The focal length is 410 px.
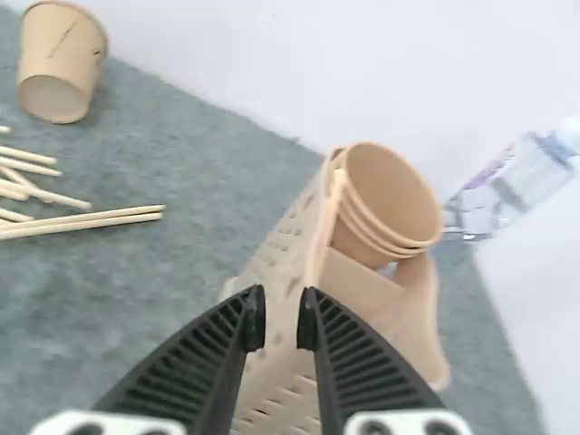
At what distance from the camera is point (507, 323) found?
54.4cm

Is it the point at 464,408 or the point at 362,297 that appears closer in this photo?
the point at 362,297

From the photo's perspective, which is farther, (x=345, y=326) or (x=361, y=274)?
(x=361, y=274)

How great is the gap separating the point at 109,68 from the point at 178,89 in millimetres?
75

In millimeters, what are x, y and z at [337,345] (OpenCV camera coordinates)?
(9, 31, 100)

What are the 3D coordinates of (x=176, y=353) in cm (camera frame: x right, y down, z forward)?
(-2.8, 3.1, 9.3)

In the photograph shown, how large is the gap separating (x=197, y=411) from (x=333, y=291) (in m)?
0.179

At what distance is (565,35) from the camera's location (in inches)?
19.21

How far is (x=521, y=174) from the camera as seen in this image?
1.306 feet

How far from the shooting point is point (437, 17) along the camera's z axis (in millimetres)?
464

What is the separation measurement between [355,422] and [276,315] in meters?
0.118

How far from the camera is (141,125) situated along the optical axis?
406mm

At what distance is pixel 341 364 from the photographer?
0.093m

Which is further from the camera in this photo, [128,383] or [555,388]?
[555,388]

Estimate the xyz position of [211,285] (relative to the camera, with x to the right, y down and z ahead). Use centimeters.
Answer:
(-7.2, 5.5, 33.6)

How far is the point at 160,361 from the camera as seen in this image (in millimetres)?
89

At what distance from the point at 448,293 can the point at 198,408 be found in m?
0.498

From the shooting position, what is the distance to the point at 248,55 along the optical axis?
48.2cm

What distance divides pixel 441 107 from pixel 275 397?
1.560 ft

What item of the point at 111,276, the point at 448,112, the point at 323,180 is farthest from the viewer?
the point at 448,112

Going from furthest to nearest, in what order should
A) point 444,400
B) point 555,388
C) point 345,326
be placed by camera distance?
point 555,388, point 444,400, point 345,326

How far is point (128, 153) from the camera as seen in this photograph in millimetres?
374

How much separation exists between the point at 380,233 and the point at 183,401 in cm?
16.1
